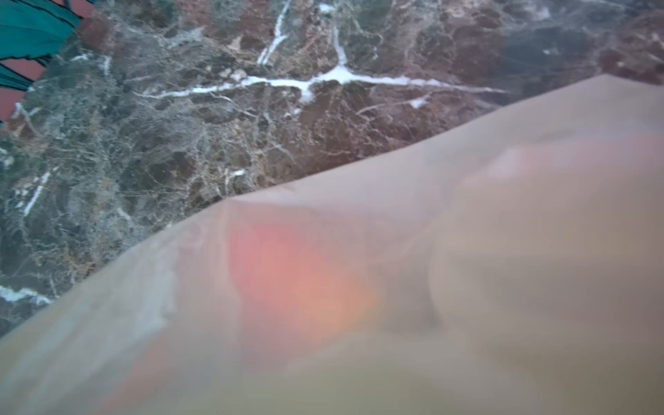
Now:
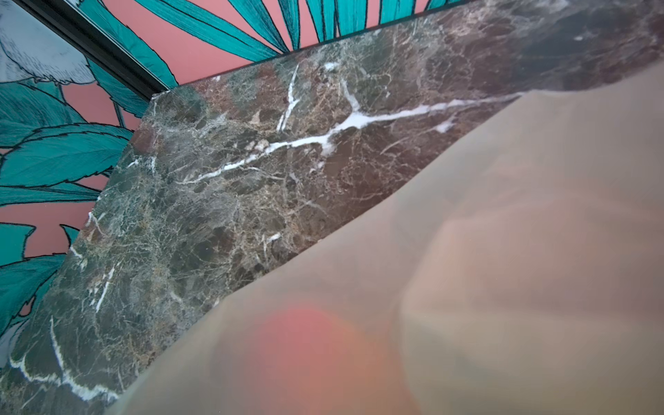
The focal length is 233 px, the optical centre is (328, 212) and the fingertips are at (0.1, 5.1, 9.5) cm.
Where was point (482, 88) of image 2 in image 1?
[459, 74]
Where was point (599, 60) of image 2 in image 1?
[554, 77]
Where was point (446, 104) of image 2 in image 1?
[425, 82]
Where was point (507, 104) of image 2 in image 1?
[475, 96]
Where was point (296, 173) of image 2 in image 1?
[270, 114]
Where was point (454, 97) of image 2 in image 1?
[433, 76]
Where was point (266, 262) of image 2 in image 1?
[226, 196]
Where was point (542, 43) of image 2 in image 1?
[518, 47]
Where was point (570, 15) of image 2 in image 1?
[547, 28]
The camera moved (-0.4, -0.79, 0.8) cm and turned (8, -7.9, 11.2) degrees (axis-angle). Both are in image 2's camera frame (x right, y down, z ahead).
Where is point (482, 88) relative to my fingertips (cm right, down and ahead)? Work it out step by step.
Same point in image 1: (459, 74)
Lens distortion: small, but non-square pixels can throw off triangulation
Estimated depth ≈ 13.3 cm
Right of the camera ≈ 8.8 cm
Down from the camera ≈ -6.7 cm
Offset = (right, down, depth) - fingertips = (8.8, -6.7, 13.3) - (0.1, 5.1, 9.5) = (8.7, -11.8, 3.8) cm
Is that point where the fingertips would close? no
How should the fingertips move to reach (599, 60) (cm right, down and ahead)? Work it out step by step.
Same point in image 1: (554, 77)
Lens distortion: small, but non-square pixels can throw off triangulation
Estimated depth ≈ 11.3 cm
Right of the camera ≈ 13.2 cm
Down from the camera ≈ -6.9 cm
Offset = (right, down, depth) - fingertips = (13.2, -6.9, 11.3) - (0.1, 5.1, 9.5) = (13.1, -12.0, 1.8) cm
Is that point where the fingertips would close? no
